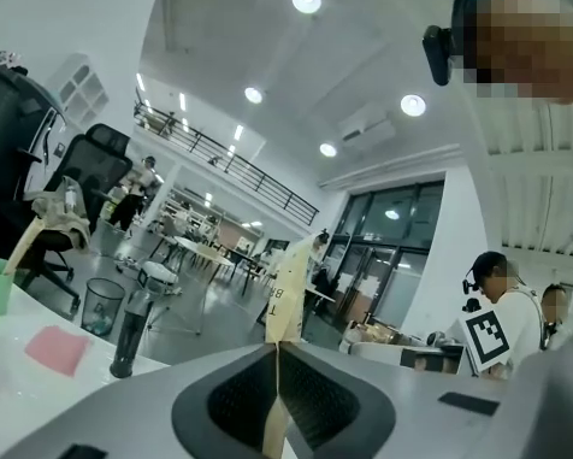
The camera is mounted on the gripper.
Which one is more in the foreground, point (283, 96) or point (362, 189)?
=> point (283, 96)
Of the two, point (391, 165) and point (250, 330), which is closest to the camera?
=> point (250, 330)
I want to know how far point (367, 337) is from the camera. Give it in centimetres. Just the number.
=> 253
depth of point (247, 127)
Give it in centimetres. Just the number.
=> 647
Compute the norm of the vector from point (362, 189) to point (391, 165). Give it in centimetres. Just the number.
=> 143
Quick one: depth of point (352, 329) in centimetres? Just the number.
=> 276
